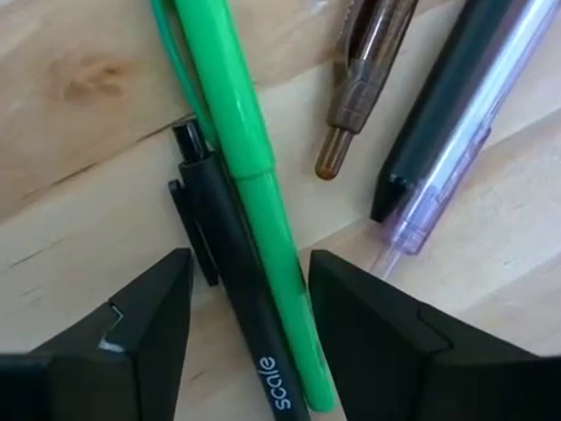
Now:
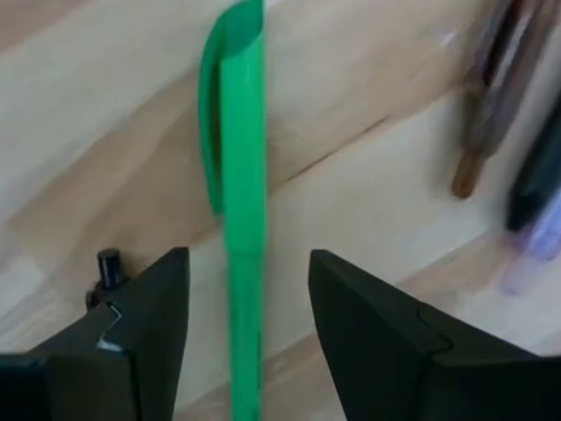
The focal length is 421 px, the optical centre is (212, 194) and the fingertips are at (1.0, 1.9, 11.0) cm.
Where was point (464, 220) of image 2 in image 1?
[331, 207]
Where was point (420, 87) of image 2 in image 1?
[290, 55]
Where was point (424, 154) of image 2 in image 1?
[290, 128]
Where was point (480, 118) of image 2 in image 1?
[347, 90]
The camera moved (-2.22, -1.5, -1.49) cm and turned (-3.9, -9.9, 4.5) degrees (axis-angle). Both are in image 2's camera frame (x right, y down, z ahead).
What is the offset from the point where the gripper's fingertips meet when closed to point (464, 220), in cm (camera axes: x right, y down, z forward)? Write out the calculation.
In image 1: (331, 207)
Lens distortion: small
With the camera's turn undone = (331, 207) rotated by (3.9, 9.9, -4.5) degrees = (414, 165)
Shift in y = 165 − 220 = -55 px
Pixels from centre = 165 − 194 = -29 px
Depth = (focal length × move down − pixels from centre × move ahead) ÷ shift = (421 × (-1.5) − (-29) × (-1.49)) ÷ (-55) = (-631.5 − 43.21) ÷ (-55) = -674.71 ÷ (-55) = 12.3 cm
Right of the camera = (x − centre x) × depth ÷ focal length = (464 − 212) × 12.3 ÷ 421 = 7.4 cm
Down from the camera = (y − centre y) × depth ÷ focal length = (220 − 194) × 12.3 ÷ 421 = 0.8 cm
Offset = (right, down, depth) − fingertips = (7.4, 0.8, 12.3) − (1.0, 1.9, 11.0) = (6.4, -1.1, 1.3) cm
Between the fingers? no
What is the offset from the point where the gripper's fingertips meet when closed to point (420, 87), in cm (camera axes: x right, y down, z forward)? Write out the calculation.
In image 1: (290, 55)
Lens distortion: small
With the camera's turn undone = (290, 55) rotated by (3.9, 9.9, -4.5) degrees = (358, 6)
Shift in y = 6 − 87 = -81 px
Pixels from centre = 6 − 194 = -188 px
Depth = (focal length × move down − pixels from centre × move ahead) ÷ shift = (421 × (-1.5) − (-188) × (-1.49)) ÷ (-81) = (-631.5 − 280.12) ÷ (-81) = -911.62 ÷ (-81) = 11.3 cm
Right of the camera = (x − centre x) × depth ÷ focal length = (420 − 212) × 11.3 ÷ 421 = 5.6 cm
Down from the camera = (y − centre y) × depth ÷ focal length = (87 − 194) × 11.3 ÷ 421 = -2.9 cm
Offset = (right, down, depth) − fingertips = (5.6, -2.9, 11.3) − (1.0, 1.9, 11.0) = (4.6, -4.8, 0.3) cm
Between the fingers? no
